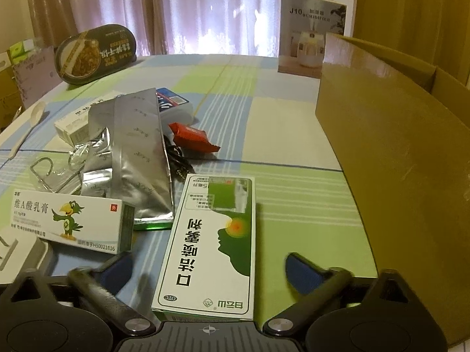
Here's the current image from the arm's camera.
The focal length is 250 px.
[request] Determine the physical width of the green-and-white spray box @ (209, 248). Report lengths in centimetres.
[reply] 5cm
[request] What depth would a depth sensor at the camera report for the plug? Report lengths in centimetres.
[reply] 14cm
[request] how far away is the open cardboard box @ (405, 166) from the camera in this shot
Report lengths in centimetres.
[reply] 12cm
